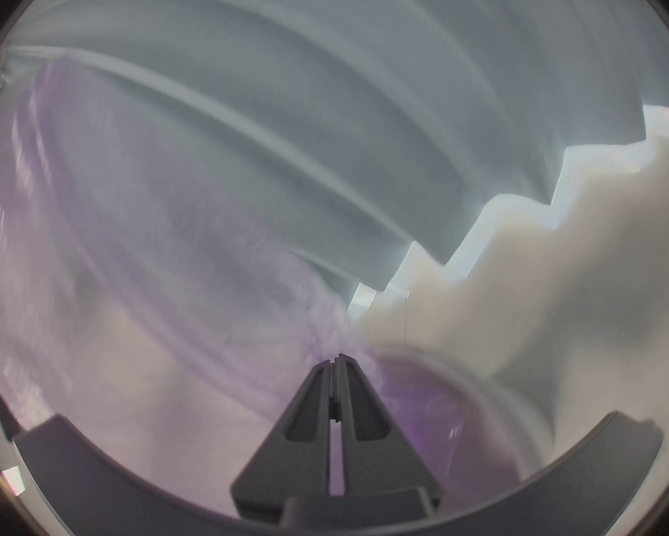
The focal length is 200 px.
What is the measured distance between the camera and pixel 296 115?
0.208 m

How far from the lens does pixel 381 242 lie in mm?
425

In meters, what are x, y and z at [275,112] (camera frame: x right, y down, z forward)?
(-0.073, -0.187, 0.201)

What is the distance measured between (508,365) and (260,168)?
0.478m

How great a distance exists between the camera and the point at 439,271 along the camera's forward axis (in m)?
0.384

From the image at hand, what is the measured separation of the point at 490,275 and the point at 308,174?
34.7 centimetres

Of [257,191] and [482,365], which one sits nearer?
[482,365]

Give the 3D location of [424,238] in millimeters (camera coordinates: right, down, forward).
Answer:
(153, -49, 323)

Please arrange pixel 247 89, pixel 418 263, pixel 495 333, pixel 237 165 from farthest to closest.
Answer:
1. pixel 418 263
2. pixel 237 165
3. pixel 495 333
4. pixel 247 89

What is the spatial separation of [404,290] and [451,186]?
249 mm

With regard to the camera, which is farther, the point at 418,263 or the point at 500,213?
the point at 418,263

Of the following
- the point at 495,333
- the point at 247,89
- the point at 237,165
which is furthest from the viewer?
the point at 237,165

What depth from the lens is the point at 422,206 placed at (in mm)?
288

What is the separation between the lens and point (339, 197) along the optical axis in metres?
0.361

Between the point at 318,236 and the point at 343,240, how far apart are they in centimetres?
5.3

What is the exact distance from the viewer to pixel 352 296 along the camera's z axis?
57.0 centimetres

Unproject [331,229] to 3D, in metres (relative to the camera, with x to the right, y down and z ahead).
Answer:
(-0.005, -0.075, 0.384)

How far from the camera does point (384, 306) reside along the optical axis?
48.4 centimetres

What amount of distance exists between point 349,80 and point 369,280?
0.378 m

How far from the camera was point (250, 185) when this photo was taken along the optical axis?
31.7 centimetres

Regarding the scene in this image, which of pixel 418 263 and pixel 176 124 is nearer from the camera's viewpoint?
pixel 176 124

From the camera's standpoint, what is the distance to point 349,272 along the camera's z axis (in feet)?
1.431

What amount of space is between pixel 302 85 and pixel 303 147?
82 mm
